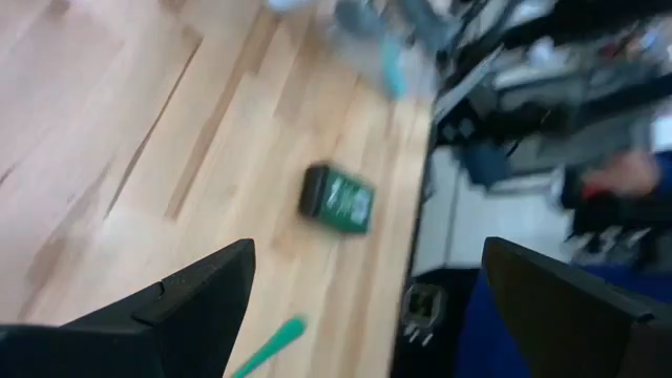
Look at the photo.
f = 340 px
According to the wrist camera, the green-handled spoon at pixel [290, 331] sits relative to the claw's center line at 183 millimeters down.
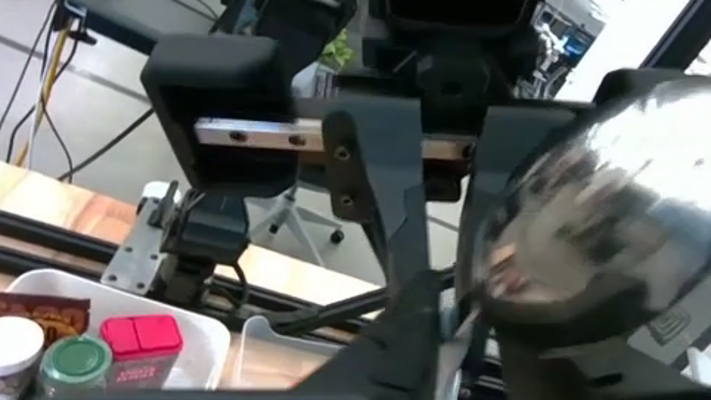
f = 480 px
According to the wrist camera, the packet at pixel [58, 312] sits relative to the claw's center line at 165 millimeters down.
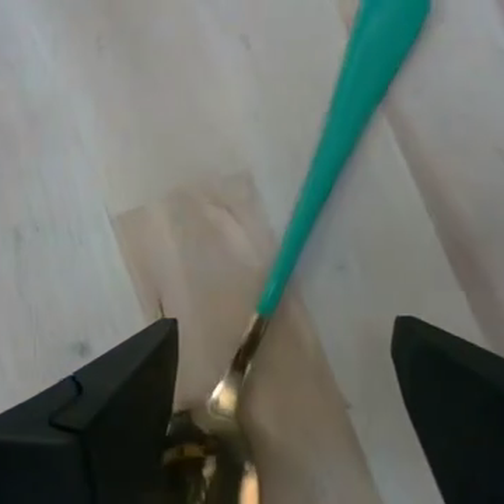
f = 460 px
According to the wrist camera, the spoon at pixel [209, 464] sits relative to the claw's center line at 39 millimeters down.
